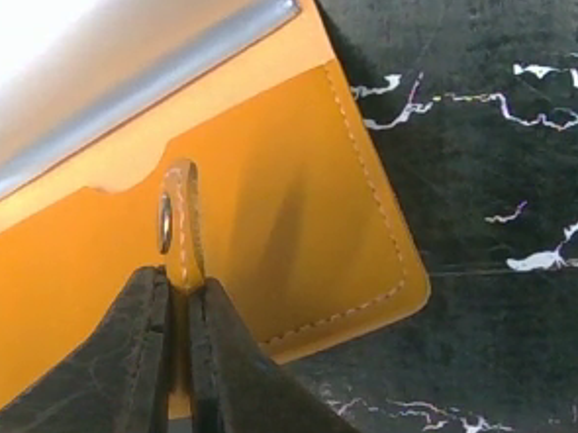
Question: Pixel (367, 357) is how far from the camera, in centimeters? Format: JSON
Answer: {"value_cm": 21.4}

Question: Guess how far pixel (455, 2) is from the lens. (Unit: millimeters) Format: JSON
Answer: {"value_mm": 188}

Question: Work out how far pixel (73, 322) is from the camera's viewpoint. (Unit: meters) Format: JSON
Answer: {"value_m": 0.171}

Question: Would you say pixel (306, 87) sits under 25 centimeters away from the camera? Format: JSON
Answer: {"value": true}

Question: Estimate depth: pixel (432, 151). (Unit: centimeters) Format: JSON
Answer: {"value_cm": 19.8}

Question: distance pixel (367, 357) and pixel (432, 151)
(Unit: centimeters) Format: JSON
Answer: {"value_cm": 5.4}

